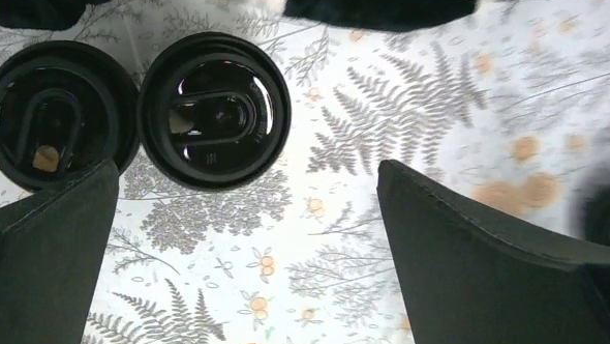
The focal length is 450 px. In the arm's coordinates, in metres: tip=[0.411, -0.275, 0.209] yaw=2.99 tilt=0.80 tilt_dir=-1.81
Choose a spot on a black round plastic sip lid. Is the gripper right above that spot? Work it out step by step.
Black round plastic sip lid: at (213, 115)
Going straight down, the gripper lands at: (237, 129)
Offset right in the picture ~ -0.013 m
Offset up in the picture ~ 0.007 m
Picture right, in the arm's axes = (cos(yaw), sin(yaw)) = (cos(2.99), sin(2.99)) = (-0.989, 0.151)
Picture up, in the arm's axes = (-sin(yaw), cos(yaw)) = (-0.151, -0.989)
Move = offset right * picture right + offset up * picture up = -0.013 * (-0.989, 0.151) + 0.007 * (-0.151, -0.989) = (0.012, -0.009) m
New position = tip + move = (0.411, -0.275) + (0.012, -0.009) = (0.423, -0.284) m
Distance to move = sqrt(0.012**2 + (-0.009)**2) = 0.015 m
Lined up (within 0.02 m)? 0.015 < 0.02, so yes
